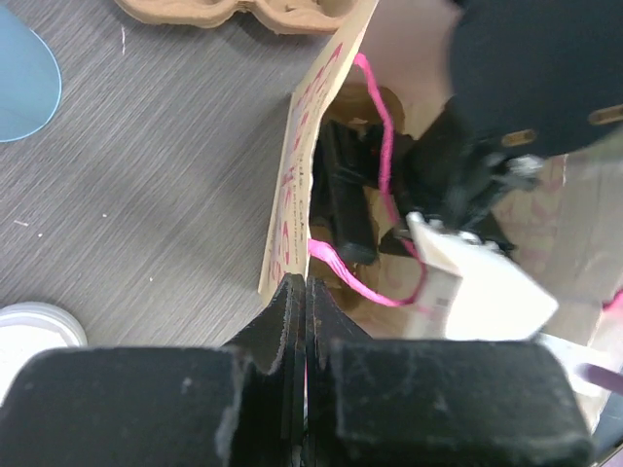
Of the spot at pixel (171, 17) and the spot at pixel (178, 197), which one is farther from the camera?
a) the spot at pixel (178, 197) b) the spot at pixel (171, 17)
a

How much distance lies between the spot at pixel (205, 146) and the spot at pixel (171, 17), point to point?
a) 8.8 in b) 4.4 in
b

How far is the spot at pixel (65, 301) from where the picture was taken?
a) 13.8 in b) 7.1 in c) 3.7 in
a

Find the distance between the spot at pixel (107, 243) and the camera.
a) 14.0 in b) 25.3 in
a

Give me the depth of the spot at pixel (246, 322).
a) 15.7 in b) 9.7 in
a

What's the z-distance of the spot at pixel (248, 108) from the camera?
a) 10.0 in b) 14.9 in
b

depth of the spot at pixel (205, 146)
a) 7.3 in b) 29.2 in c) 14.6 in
c

